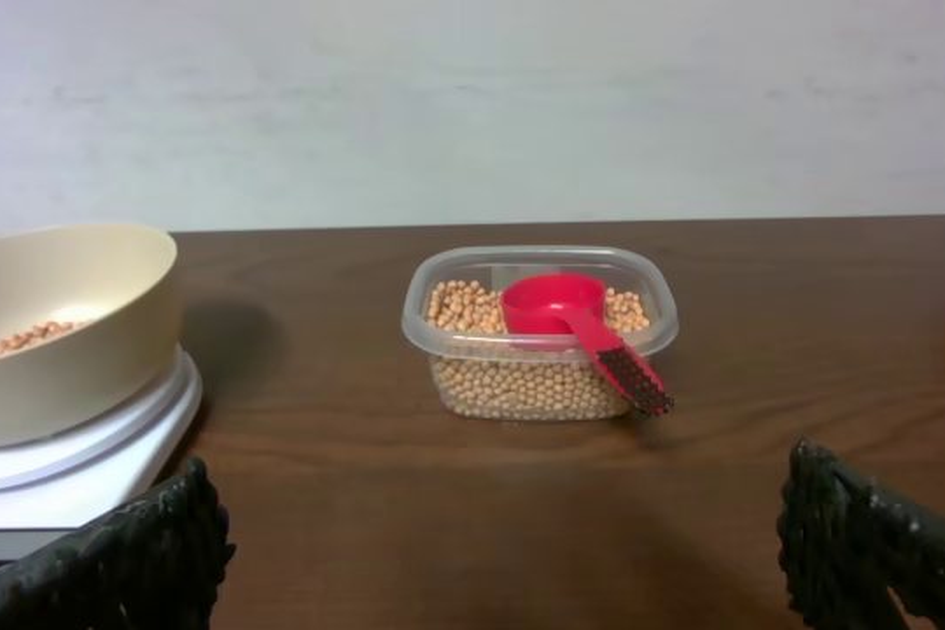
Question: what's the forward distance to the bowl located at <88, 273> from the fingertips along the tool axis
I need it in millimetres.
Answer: ~278 mm

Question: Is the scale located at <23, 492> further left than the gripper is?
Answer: yes

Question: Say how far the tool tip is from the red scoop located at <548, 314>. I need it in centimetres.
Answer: ~23.7 cm

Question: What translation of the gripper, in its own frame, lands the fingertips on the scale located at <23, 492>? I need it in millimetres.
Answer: 237 mm left, then 130 mm down, then 147 mm forward

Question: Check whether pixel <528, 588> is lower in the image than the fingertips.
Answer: yes

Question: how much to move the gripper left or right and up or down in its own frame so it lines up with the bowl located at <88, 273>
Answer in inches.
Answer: 10.6 in left, then 2.4 in down

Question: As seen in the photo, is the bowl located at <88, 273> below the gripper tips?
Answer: no

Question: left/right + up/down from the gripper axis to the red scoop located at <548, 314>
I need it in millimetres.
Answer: 32 mm right, then 66 mm down

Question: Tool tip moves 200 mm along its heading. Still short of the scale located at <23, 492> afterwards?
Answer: no

